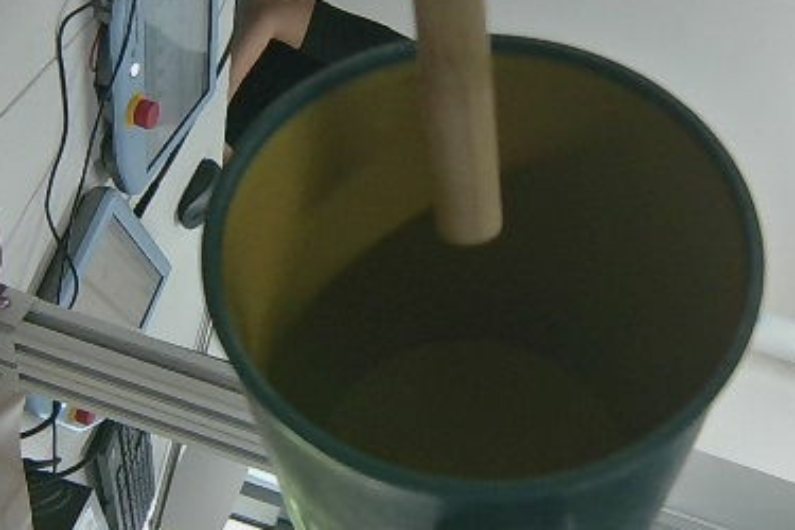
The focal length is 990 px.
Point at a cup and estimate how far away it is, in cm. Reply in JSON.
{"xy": [482, 414], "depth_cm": 18.9}
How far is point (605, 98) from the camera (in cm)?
15.1
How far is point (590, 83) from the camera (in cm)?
15.1
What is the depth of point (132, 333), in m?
0.604
